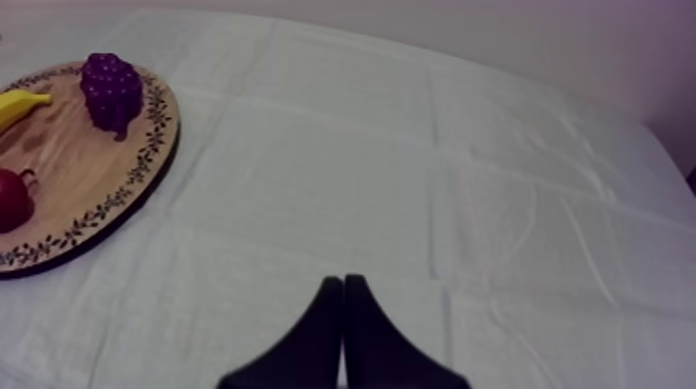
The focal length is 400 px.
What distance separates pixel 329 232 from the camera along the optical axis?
1.072ft

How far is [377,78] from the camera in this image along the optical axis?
0.51 m

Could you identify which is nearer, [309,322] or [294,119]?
[309,322]

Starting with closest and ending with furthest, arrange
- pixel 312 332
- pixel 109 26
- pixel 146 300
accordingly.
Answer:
pixel 312 332 < pixel 146 300 < pixel 109 26

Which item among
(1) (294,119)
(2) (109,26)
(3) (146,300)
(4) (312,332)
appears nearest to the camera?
(4) (312,332)

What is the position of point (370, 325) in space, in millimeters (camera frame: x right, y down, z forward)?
(2, 27, 80)

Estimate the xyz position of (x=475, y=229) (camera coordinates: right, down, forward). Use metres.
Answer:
(0.111, 0.032, 0.373)

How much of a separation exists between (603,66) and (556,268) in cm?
46.2

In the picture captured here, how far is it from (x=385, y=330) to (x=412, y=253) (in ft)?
0.85

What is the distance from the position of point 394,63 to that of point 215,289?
1.348 ft

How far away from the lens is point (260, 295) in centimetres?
27.3

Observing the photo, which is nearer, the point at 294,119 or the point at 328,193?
the point at 328,193

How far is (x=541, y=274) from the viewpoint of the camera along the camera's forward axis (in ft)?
1.17

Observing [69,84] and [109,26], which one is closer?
[69,84]

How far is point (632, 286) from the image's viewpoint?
0.38 meters

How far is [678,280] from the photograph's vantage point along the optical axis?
400mm

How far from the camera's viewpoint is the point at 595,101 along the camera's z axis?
0.65 meters

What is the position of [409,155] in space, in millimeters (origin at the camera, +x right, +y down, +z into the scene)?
(52, -42, 419)

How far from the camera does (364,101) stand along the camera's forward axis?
0.47 metres

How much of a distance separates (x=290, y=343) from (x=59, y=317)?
246mm

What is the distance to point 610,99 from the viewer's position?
2.138ft

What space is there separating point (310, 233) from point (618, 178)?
0.47 metres

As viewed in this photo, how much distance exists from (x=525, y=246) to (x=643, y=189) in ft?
1.03
